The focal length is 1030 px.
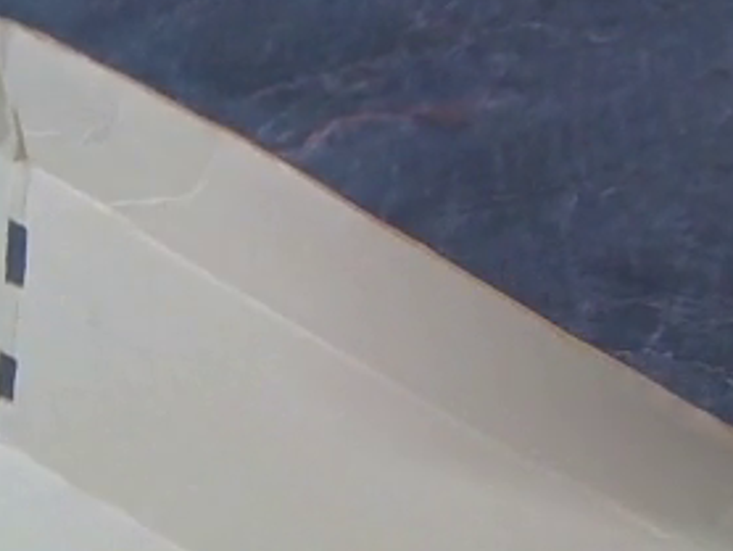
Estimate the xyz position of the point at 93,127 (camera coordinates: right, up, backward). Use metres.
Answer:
(-0.040, 0.022, -0.159)

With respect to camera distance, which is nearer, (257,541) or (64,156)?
(64,156)

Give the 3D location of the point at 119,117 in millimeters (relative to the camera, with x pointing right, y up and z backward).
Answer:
(-35, 23, -155)

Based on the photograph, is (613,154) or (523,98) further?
(523,98)

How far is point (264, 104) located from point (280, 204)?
0.325m

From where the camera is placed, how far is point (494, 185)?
1.266ft

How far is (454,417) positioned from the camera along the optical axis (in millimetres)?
170

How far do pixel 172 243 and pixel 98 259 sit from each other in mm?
21

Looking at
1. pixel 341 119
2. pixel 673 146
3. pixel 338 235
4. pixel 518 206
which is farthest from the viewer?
pixel 341 119

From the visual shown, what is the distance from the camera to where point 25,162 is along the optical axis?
17.5 cm

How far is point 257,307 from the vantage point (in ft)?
0.568

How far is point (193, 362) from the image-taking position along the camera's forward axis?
0.193m

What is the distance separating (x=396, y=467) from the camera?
0.186 metres

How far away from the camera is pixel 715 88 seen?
353 millimetres

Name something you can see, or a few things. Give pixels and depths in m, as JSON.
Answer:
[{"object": "paper box", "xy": [309, 460], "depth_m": 0.197}]

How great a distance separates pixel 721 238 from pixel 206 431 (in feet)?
0.642

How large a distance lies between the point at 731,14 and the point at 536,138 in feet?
0.278

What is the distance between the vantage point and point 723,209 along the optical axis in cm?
33.2
